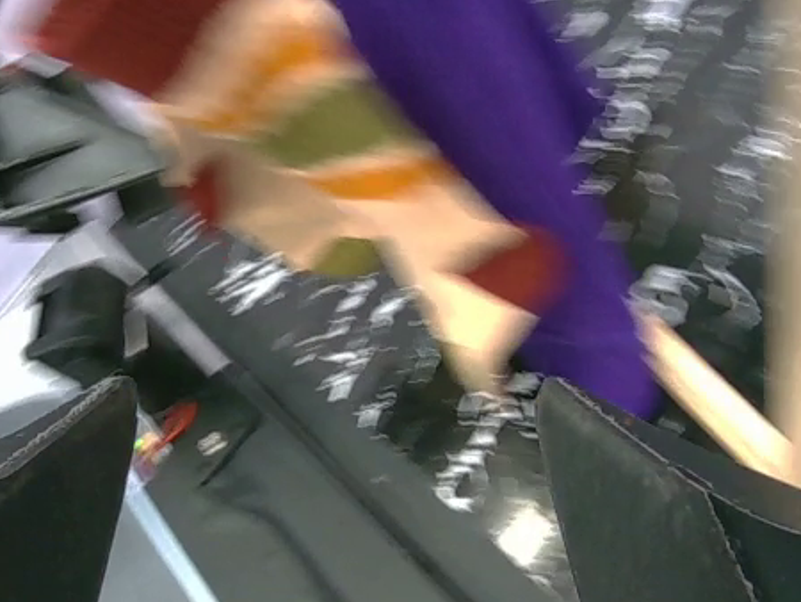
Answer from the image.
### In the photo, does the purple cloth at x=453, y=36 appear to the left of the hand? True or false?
false

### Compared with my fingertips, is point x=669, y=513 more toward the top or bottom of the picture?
bottom

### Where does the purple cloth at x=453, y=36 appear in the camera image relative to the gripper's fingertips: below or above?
above

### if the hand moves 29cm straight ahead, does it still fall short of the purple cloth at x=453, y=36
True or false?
false

